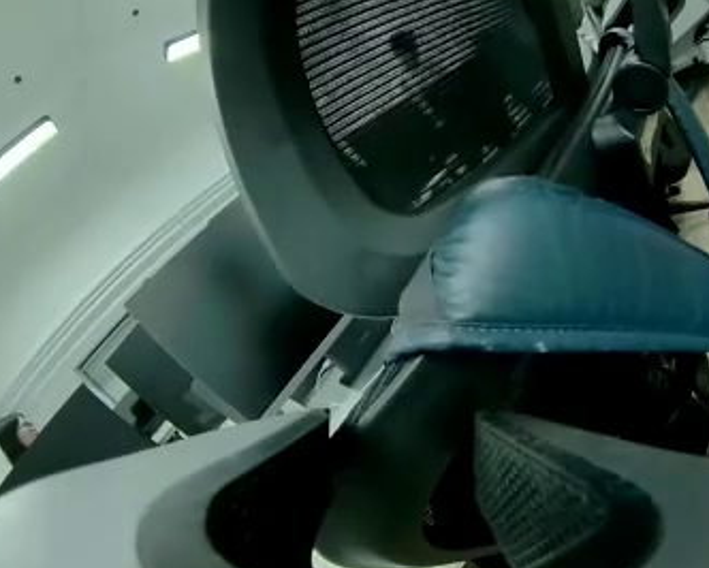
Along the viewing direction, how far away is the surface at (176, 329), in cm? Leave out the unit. 50.4
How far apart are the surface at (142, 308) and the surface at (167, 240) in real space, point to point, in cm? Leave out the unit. 298.1
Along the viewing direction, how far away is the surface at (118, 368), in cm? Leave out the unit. 77.6
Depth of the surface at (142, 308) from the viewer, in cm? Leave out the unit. 49.3
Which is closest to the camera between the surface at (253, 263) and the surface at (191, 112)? surface at (253, 263)
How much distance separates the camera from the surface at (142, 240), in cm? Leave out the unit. 294.4
